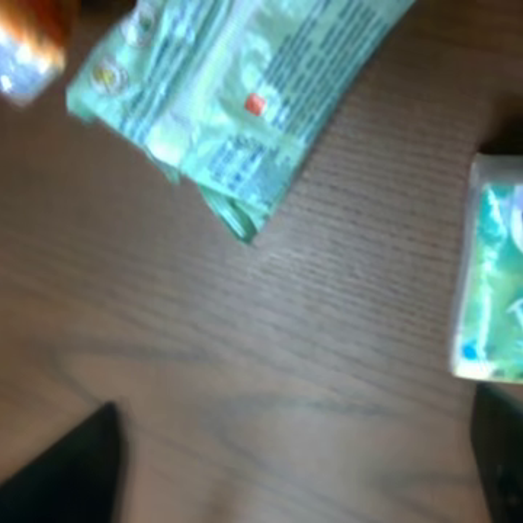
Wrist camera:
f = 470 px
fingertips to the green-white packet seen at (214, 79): 3.8 inches.
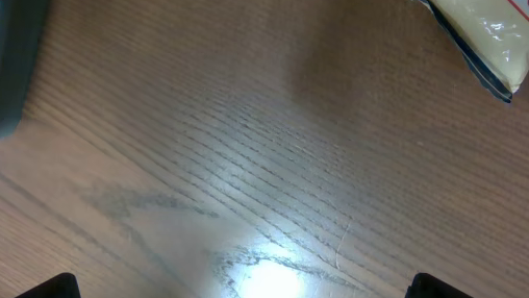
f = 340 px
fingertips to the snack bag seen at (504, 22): 5.7 inches.
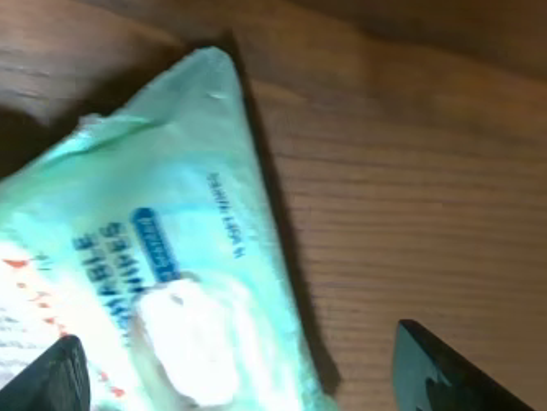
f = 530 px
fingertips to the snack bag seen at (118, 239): 1.4 inches.
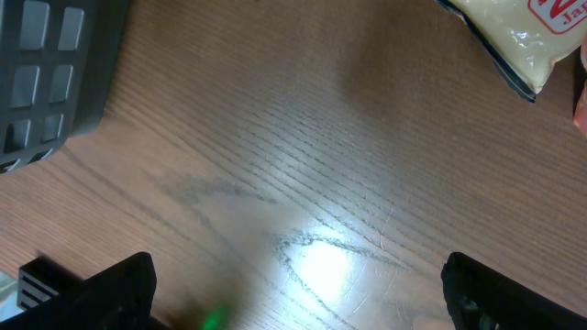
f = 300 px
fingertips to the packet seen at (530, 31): 5.7 inches.
